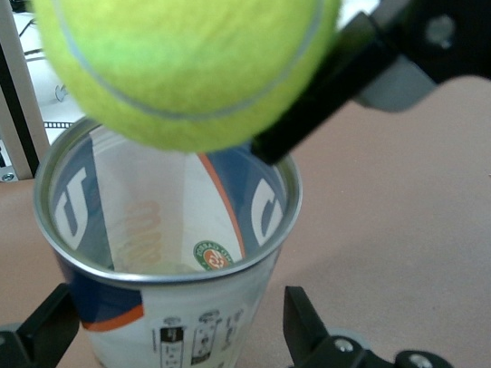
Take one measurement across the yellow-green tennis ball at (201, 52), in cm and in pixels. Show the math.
True span ~ 6.9 cm
Opposite edges: (45, 52), (325, 52)
Span in pixels = 325 - 45 = 280 px
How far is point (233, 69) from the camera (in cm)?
7.9
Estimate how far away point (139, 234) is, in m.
0.17
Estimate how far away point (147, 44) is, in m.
0.08
